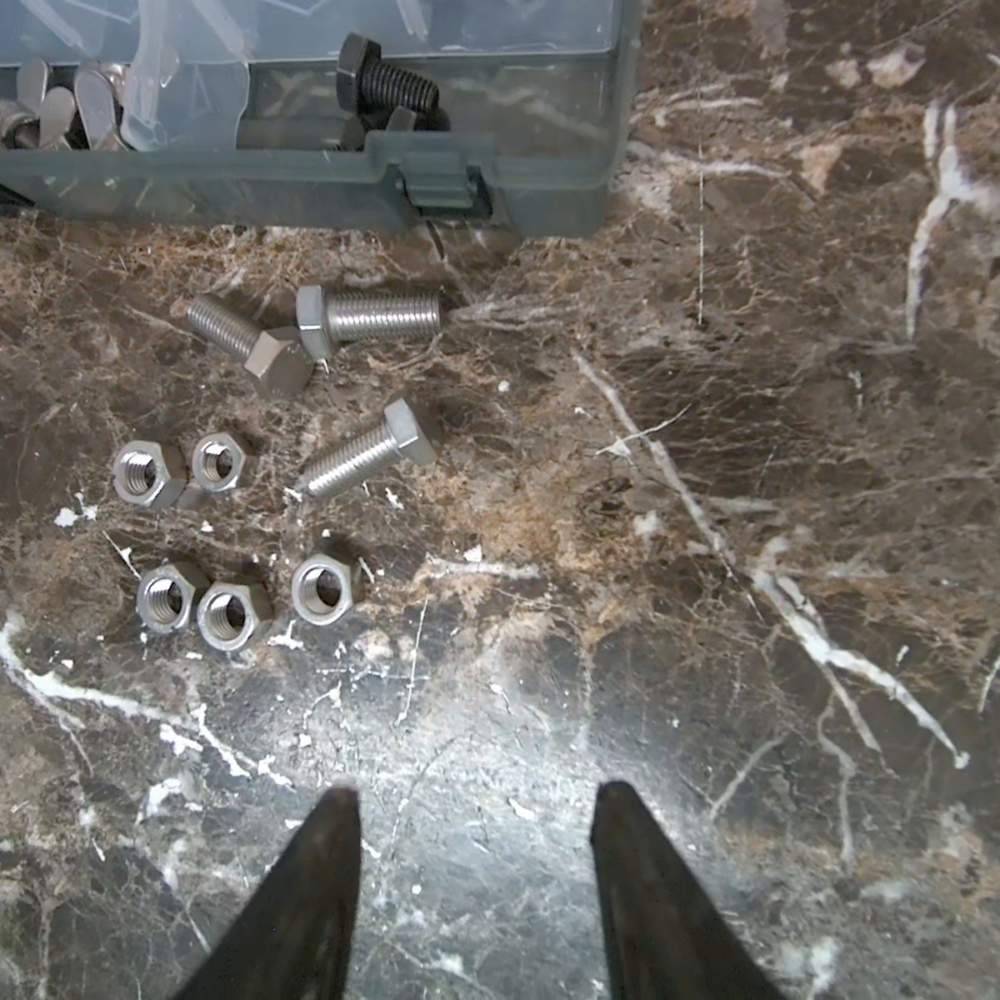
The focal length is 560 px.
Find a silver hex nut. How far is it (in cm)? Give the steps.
Location: (148, 467)
Edges: (113, 466), (187, 483)
Size in pixels = √((187 − 113)² + (483 − 466)²) = 76 px
Actual size ≈ 2.9 cm
Distance = focal length × actual size / size in pixels = 560 × 2.9 / 76 = 21.4 cm
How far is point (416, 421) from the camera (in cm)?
18.7
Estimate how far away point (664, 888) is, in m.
0.070
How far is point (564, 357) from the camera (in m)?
0.202
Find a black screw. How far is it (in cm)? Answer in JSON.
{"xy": [376, 85], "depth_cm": 19.8}
